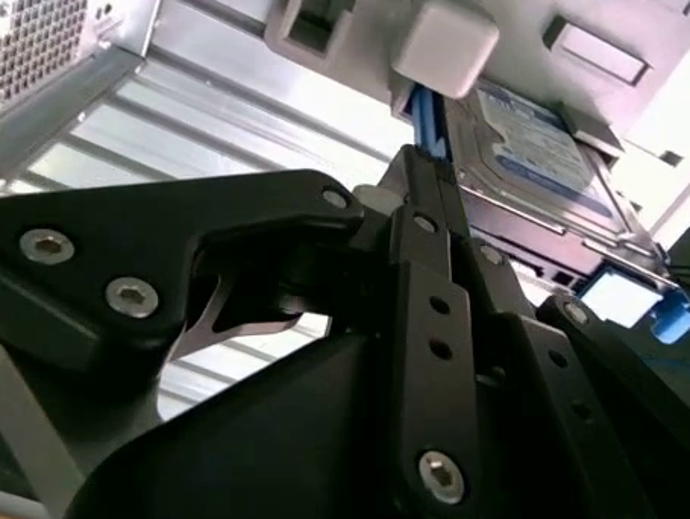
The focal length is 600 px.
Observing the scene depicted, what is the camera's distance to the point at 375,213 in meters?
0.127

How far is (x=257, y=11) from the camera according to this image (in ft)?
1.081

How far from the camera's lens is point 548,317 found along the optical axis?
0.118 meters

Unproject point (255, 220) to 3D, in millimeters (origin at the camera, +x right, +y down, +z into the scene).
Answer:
(-15, -6, 100)

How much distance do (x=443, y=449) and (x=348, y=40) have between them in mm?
297

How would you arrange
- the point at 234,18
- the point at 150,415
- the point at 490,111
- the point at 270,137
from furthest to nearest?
the point at 270,137
the point at 234,18
the point at 490,111
the point at 150,415

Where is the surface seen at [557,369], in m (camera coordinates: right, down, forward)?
(0.032, 0.017, 0.091)

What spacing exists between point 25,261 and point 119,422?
0.022 m

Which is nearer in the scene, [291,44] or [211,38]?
[291,44]

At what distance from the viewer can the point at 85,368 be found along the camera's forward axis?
0.073 m

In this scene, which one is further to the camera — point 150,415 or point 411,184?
point 411,184

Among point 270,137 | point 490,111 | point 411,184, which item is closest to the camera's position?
point 411,184

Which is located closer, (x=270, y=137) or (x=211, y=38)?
(x=211, y=38)

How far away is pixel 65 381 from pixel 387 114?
0.306 meters

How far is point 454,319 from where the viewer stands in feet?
0.306

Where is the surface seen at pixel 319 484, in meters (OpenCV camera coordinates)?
(-0.003, 0.025, 0.067)

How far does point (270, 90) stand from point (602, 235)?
214mm

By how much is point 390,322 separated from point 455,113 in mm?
194

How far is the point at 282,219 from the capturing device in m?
0.103

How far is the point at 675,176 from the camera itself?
367 millimetres

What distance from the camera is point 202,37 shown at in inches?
13.40

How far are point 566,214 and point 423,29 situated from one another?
91 millimetres

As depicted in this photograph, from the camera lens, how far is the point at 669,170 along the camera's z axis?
1.198ft
